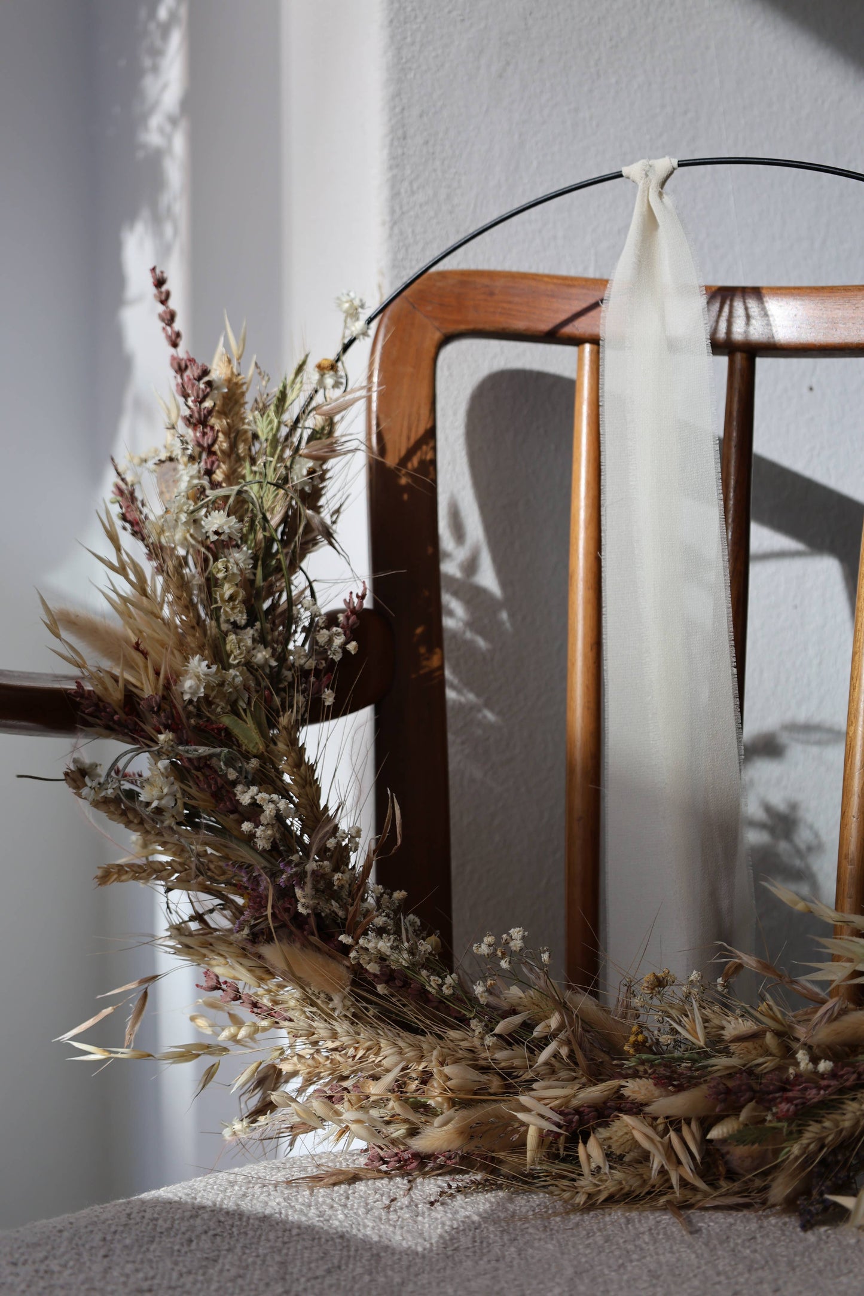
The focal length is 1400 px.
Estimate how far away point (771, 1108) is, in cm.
43.2
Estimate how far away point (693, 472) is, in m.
0.598
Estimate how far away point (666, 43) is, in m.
0.727
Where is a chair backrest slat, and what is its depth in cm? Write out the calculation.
Position in the image: (586, 679)
Edges: (580, 980), (586, 342)
Span in pixels = √((586 − 580)² + (980 − 342)²) = 638 px
Real span ≈ 28.0 cm
Depth = focal length × real span / span in pixels = 1400 × 28.0 / 638 = 61.4 cm
